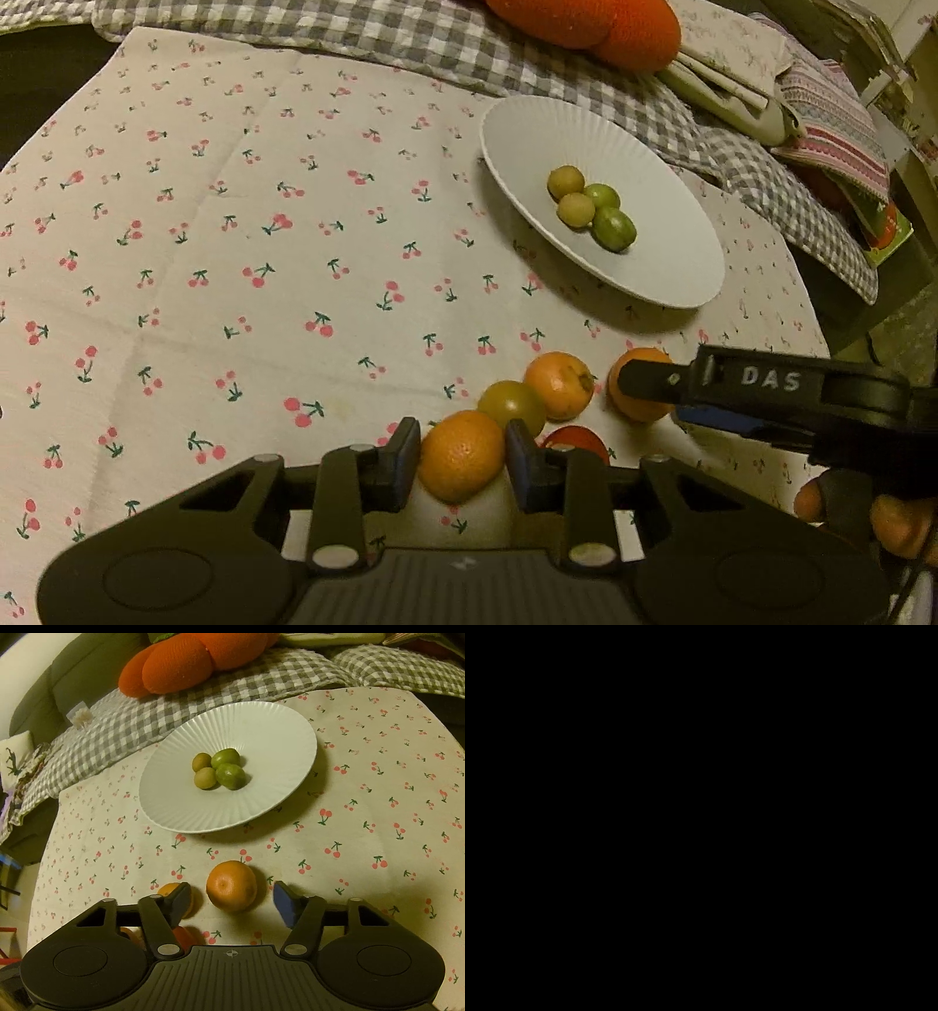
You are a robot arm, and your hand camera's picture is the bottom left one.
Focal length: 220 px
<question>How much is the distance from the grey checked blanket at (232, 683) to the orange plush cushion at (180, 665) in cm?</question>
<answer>around 10.0 centimetres</answer>
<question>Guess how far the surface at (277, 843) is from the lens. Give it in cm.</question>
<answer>around 20.0 centimetres</answer>
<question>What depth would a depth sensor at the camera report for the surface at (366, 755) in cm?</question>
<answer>around 21.4 centimetres</answer>
